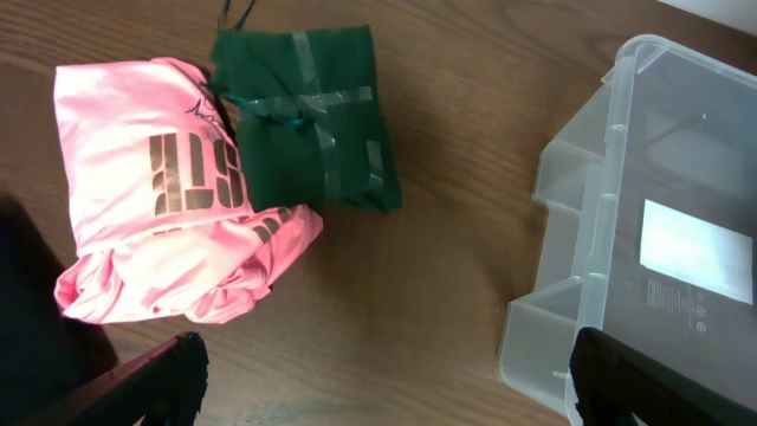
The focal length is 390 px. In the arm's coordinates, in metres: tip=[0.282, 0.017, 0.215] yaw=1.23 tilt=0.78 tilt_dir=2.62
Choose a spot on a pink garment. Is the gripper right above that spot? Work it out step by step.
Pink garment: pixel (182, 255)
Spot straight below the gripper: (330, 340)
Offset right in the image: about -0.108 m
Offset up in the image: about 0.056 m
Image right, in the arm's axes = (cos(yaw), sin(yaw)) = (cos(1.23), sin(1.23)) = (0.334, 0.942)
Image up, in the arm's axes = (-sin(yaw), cos(yaw)) = (-0.942, 0.334)
Move = offset right * image right + offset up * image up = -0.108 * (0.334, 0.942) + 0.056 * (-0.942, 0.334) = (-0.089, -0.083) m
Target = tip + move = (0.282, 0.017) + (-0.089, -0.083) = (0.193, -0.066) m
Distance to move = sqrt((-0.089)^2 + (-0.083)^2) = 0.122 m
Lined up (within 0.02 m)? 0.122 >= 0.02, so no
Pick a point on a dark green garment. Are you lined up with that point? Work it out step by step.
Dark green garment: pixel (256, 57)
Spot straight below the gripper: (330, 340)
Offset right in the image: about -0.073 m
Offset up in the image: about 0.215 m
Image right, in the arm's axes = (cos(yaw), sin(yaw)) = (cos(1.23), sin(1.23)) = (0.334, 0.942)
Image up, in the arm's axes = (-sin(yaw), cos(yaw)) = (-0.942, 0.334)
Move = offset right * image right + offset up * image up = -0.073 * (0.334, 0.942) + 0.215 * (-0.942, 0.334) = (-0.227, 0.003) m
Target = tip + move = (0.282, 0.017) + (-0.227, 0.003) = (0.055, 0.020) m
Distance to move = sqrt((-0.227)^2 + 0.003^2) = 0.227 m
Lined up (within 0.02 m)? 0.227 >= 0.02, so no
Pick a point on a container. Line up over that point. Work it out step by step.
Container: pixel (645, 188)
Spot straight below the gripper: (330, 340)
Offset right in the image: about 0.309 m
Offset up in the image: about 0.147 m
Image right, in the arm's axes = (cos(yaw), sin(yaw)) = (cos(1.23), sin(1.23)) = (0.334, 0.942)
Image up, in the arm's axes = (-sin(yaw), cos(yaw)) = (-0.942, 0.334)
Move = offset right * image right + offset up * image up = 0.309 * (0.334, 0.942) + 0.147 * (-0.942, 0.334) = (-0.035, 0.340) m
Target = tip + move = (0.282, 0.017) + (-0.035, 0.340) = (0.247, 0.357) m
Distance to move = sqrt((-0.035)^2 + 0.340^2) = 0.342 m
Lined up already (within 0.02 m)? 0.342 >= 0.02, so no
